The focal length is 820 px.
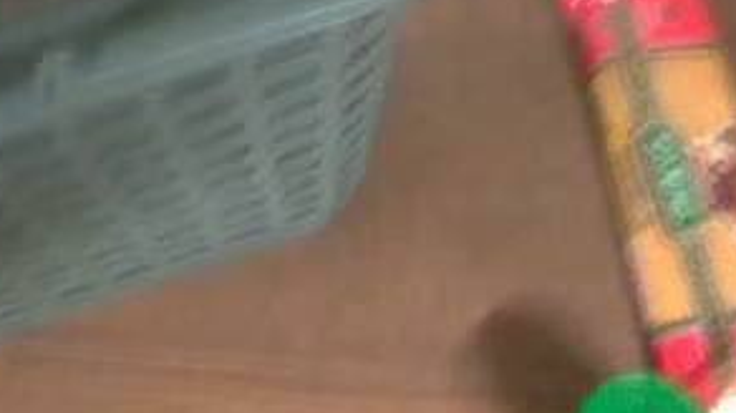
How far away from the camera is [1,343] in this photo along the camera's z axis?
50.7 cm

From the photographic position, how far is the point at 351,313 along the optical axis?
519 millimetres

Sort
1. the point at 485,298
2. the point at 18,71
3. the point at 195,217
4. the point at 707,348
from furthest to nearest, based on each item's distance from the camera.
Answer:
the point at 18,71 → the point at 485,298 → the point at 707,348 → the point at 195,217

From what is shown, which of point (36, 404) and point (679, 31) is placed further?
point (679, 31)

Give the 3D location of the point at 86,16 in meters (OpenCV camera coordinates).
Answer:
(-0.208, -0.141, 0.581)

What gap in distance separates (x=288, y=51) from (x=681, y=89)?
337mm

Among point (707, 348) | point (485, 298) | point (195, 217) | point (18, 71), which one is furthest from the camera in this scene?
point (18, 71)

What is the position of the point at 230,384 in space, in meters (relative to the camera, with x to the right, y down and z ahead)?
(-0.085, 0.110, 0.499)

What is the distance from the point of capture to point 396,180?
56.0 cm

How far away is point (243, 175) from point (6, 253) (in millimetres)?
120

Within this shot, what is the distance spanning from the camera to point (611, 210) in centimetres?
55.0

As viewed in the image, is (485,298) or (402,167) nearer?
(485,298)

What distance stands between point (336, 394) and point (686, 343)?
0.652 ft

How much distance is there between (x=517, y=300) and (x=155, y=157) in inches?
10.65

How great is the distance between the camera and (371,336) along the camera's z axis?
51.3cm

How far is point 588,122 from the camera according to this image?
0.579 metres

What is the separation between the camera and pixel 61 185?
329 millimetres

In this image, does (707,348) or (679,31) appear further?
(679,31)

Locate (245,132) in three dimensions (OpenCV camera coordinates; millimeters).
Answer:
(-53, -32, 346)

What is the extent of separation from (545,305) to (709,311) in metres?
0.088

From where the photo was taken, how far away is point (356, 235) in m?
0.543

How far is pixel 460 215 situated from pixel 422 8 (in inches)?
6.73

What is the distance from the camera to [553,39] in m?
0.609
